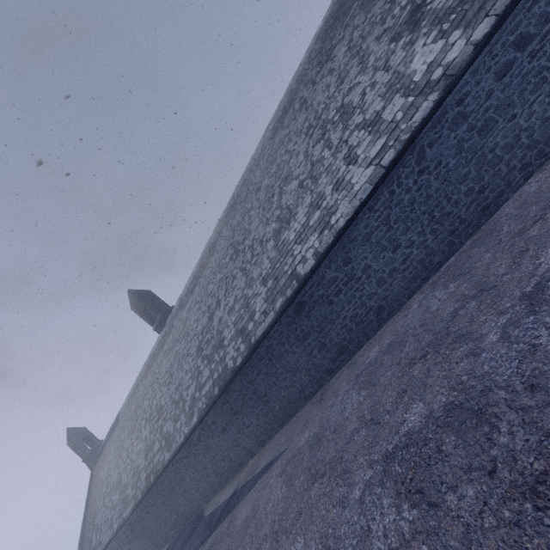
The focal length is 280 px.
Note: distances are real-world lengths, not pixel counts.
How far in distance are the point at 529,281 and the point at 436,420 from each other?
8.56 ft

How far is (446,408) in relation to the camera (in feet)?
13.4

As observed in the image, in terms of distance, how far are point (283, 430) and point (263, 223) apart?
27.5ft

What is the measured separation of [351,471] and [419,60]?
9.86m

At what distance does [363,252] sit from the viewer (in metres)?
8.20

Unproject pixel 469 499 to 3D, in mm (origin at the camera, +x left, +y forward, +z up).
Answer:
(-2081, 2939, -2402)

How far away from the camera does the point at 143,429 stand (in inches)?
714

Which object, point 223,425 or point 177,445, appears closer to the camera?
point 223,425

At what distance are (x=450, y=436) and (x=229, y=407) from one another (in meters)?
9.65

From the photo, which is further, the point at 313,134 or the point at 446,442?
the point at 313,134

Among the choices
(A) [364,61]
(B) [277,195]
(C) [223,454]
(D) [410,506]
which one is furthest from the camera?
(C) [223,454]

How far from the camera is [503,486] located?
274cm

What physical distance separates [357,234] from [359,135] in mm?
3090

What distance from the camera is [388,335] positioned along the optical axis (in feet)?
25.6

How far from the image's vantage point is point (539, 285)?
4.06m

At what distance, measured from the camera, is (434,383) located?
468cm

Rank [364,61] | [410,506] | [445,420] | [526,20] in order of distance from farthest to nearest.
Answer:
[364,61] > [526,20] > [445,420] > [410,506]

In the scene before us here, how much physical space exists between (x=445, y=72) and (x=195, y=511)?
20.6 m

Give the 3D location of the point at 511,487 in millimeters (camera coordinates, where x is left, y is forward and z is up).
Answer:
(-2299, 2670, -2065)

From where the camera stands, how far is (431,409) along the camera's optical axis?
14.2ft

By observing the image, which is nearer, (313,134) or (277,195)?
(313,134)

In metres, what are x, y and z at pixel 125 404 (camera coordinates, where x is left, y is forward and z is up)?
(12.98, 23.94, -11.26)

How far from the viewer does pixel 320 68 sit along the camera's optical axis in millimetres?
11297
